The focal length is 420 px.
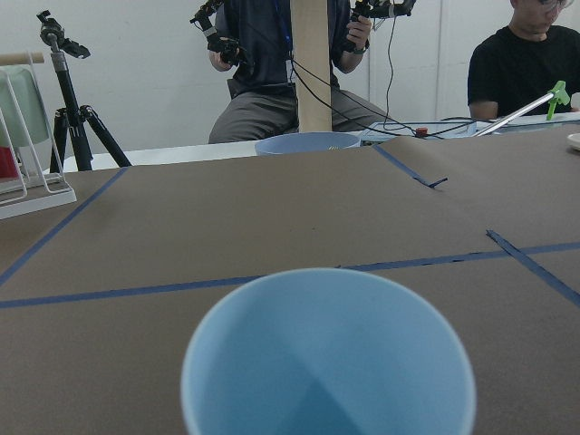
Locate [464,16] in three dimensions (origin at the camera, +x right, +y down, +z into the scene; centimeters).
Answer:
(100.3, -117.3, 242.5)

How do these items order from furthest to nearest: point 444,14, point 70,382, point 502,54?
point 444,14 > point 502,54 > point 70,382

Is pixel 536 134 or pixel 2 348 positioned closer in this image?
pixel 2 348

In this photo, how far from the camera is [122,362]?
23.9cm

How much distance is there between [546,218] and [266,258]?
25.5 cm

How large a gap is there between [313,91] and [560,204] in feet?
2.994

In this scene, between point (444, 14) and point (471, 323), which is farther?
point (444, 14)

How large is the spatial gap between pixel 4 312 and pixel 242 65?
1.503m

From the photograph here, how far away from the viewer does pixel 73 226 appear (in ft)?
1.468

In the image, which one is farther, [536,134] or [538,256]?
[536,134]

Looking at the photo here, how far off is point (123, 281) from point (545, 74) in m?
1.729

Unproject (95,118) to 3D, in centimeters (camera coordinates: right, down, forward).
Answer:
(-38.3, -20.0, 82.7)

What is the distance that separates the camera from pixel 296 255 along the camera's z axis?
1.139 feet

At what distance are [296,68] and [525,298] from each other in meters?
1.065

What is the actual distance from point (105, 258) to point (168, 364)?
0.168 meters

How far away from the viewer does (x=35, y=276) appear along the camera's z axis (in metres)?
0.344

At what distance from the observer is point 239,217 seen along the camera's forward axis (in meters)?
0.433

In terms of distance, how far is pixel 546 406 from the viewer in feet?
0.621

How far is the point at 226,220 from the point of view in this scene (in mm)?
430

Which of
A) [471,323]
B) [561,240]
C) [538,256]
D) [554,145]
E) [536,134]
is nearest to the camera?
[471,323]

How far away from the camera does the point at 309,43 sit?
1.185m

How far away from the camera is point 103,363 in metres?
0.239

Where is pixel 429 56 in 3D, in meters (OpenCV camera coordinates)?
(0.818, -0.964, 2.486)
